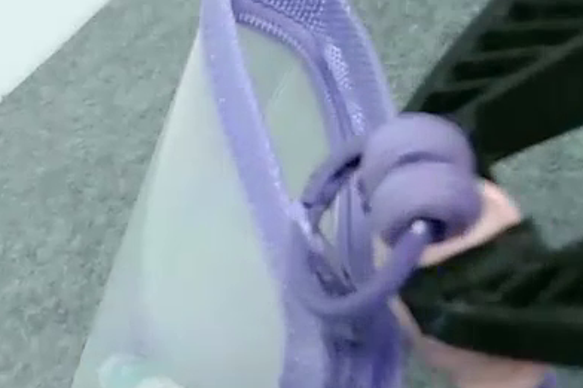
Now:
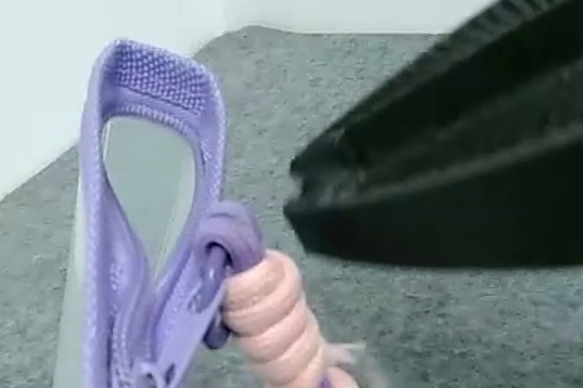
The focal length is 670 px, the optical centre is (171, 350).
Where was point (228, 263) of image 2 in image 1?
moved
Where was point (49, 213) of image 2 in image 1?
[52, 116]
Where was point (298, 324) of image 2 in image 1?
moved
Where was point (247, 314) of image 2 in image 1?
moved
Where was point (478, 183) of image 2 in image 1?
moved
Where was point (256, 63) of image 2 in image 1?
out of view
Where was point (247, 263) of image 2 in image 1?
moved
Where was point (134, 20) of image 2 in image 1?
out of view
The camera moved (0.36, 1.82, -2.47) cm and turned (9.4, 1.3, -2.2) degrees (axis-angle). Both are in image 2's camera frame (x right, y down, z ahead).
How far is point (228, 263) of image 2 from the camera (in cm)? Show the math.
Same point in image 1: it moved, so can't triangulate
Depth by eye ~ 14.0 cm
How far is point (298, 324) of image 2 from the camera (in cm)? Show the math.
Same point in image 1: it moved, so can't triangulate
Depth by eye ~ 14.5 cm
